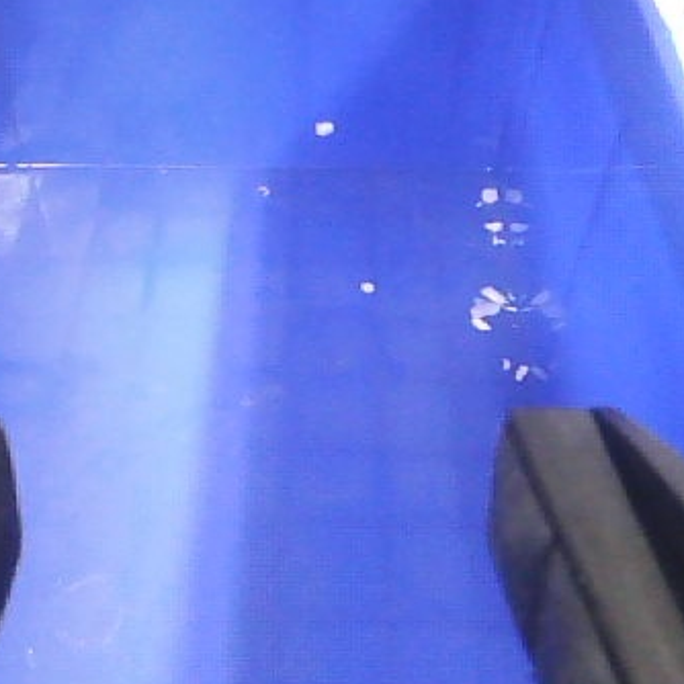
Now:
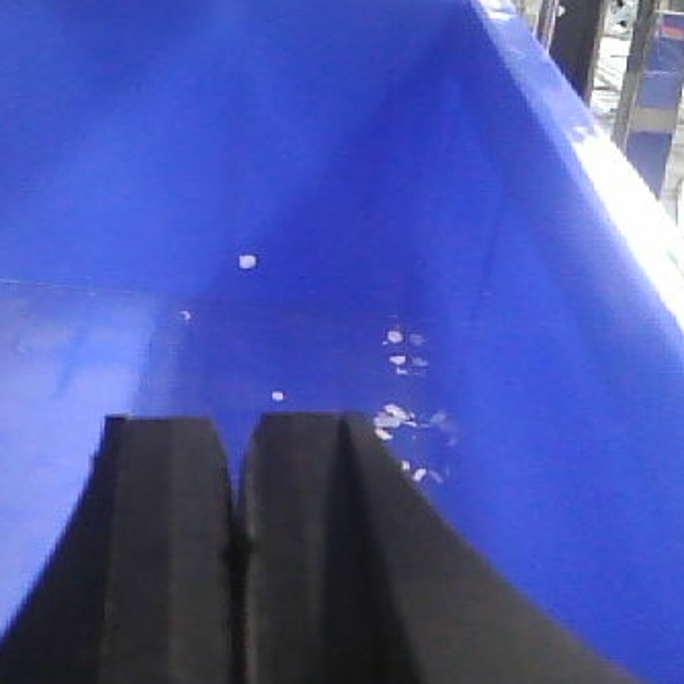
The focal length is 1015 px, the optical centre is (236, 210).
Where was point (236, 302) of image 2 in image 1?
[315, 168]
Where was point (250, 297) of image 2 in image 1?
[330, 162]
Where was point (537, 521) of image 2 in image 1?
hidden
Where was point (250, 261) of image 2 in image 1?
[328, 128]
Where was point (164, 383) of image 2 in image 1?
[249, 284]
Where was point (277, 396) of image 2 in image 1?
[367, 288]
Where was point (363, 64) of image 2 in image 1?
out of view
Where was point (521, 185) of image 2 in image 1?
[644, 136]
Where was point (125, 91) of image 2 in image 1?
out of view
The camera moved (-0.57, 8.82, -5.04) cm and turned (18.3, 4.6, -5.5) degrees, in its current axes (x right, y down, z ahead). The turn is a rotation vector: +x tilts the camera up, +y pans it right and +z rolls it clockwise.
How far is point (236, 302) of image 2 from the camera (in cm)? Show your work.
Same point in image 1: (315, 168)
Lens distortion: small
Corrected for the turn = (315, 168) rotated by (-18.3, -4.6, 5.5) degrees = (222, 503)
Shift in y = 503 - 302 = 201 px
Pixels from centre = 503 - 210 = 293 px
Depth = (focal length · move down - pixels from centre · move ahead) / shift = (1015 · 8.82 - 293 · (-5.04)) / 201 = (8952.3 - (-1476.72)) / 201 = 10429.02 / 201 = 51.9 cm
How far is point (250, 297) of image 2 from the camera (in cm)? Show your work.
Same point in image 1: (330, 162)
Lens distortion: small
Corrected for the turn = (330, 162) rotated by (-18.3, -4.6, 5.5) degrees = (238, 498)
Shift in y = 498 - 297 = 201 px
Pixels from centre = 498 - 210 = 288 px
Depth = (focal length · move down - pixels from centre · move ahead) / shift = (1015 · 8.82 - 288 · (-5.04)) / 201 = (8952.3 - (-1451.52)) / 201 = 10403.82 / 201 = 51.8 cm
